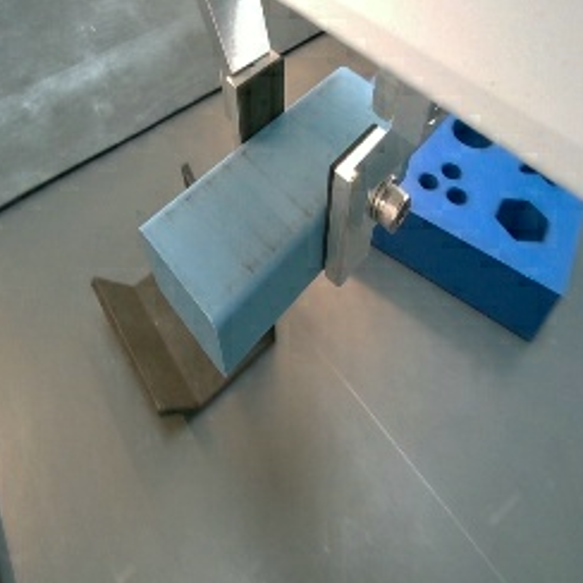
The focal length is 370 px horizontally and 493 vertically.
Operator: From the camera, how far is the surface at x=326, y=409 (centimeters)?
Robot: approximately 29.5 cm
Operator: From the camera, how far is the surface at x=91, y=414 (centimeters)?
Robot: approximately 29.4 cm
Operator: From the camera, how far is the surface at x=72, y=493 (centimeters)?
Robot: approximately 26.5 cm
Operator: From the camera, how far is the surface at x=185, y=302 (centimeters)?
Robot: approximately 11.1 cm
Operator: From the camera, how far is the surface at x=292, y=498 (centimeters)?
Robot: approximately 26.4 cm
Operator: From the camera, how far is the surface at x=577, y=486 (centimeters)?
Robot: approximately 26.7 cm
